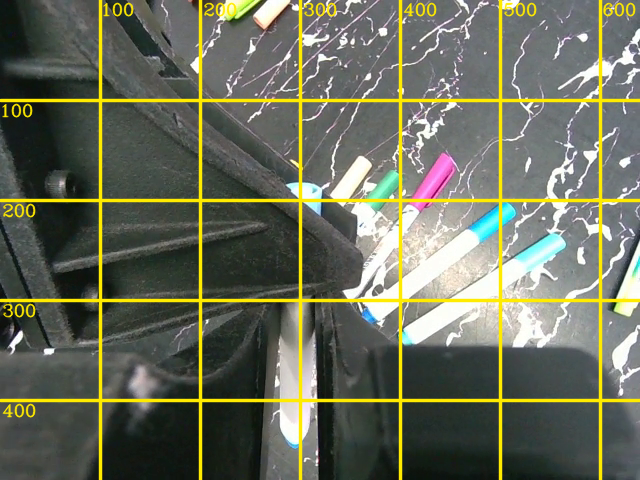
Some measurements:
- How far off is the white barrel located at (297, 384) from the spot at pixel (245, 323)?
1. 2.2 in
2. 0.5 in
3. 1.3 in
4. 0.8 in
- 1. 2.2 in
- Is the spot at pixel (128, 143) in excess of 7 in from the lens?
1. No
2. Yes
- 1. No
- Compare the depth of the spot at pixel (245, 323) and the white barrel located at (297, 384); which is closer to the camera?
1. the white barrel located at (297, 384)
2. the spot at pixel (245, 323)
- 2. the spot at pixel (245, 323)
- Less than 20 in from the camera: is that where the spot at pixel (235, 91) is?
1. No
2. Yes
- 2. Yes
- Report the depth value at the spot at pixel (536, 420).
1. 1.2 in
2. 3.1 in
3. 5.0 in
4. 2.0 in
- 1. 1.2 in
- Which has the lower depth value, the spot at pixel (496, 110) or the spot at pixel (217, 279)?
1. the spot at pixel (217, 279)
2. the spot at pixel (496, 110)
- 1. the spot at pixel (217, 279)
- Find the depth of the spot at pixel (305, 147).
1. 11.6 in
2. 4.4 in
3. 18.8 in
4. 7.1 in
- 1. 11.6 in
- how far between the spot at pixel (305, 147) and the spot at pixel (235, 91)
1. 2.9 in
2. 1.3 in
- 1. 2.9 in
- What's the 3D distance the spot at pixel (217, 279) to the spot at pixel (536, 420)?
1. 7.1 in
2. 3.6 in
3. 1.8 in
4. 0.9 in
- 2. 3.6 in
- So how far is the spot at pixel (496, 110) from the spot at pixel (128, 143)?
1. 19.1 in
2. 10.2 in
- 2. 10.2 in
